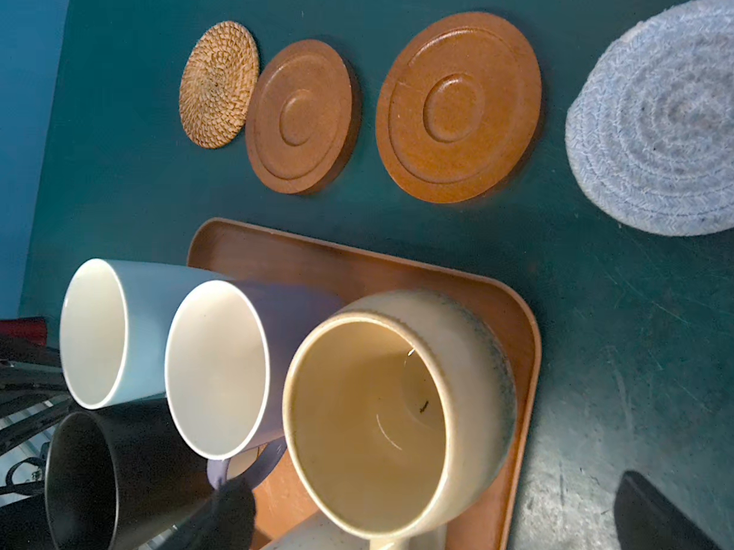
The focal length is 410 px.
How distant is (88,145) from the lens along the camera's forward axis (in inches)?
20.80

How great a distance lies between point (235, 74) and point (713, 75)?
34.7 centimetres

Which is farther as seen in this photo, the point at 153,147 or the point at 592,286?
the point at 153,147

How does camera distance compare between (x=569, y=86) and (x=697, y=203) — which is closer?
(x=697, y=203)

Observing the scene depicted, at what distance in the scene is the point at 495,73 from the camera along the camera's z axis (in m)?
0.234

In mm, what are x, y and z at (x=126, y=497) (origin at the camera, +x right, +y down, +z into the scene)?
(-131, 115, 240)

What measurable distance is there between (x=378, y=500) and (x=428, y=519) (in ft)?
0.104

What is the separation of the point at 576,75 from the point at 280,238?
0.229m

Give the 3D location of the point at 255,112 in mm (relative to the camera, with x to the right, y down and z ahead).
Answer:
(-87, -122, 345)

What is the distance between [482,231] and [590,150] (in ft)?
0.231

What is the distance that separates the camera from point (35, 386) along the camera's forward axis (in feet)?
0.911

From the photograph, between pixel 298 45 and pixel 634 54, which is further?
pixel 298 45

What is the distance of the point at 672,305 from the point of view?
17.9 cm

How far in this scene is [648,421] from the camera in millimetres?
181

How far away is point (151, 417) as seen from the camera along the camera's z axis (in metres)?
0.274

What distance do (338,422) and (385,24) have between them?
0.250 m

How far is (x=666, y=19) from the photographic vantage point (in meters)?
0.187

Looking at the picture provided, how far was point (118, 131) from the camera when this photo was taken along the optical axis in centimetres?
48.9

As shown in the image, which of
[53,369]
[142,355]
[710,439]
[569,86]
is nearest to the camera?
[710,439]

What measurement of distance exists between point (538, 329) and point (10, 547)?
502 mm

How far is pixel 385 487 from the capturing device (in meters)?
0.187

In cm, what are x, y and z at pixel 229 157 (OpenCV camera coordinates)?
(-11.7, -9.5, 37.6)

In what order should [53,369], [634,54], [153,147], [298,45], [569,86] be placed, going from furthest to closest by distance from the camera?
[153,147] > [298,45] > [53,369] > [569,86] > [634,54]
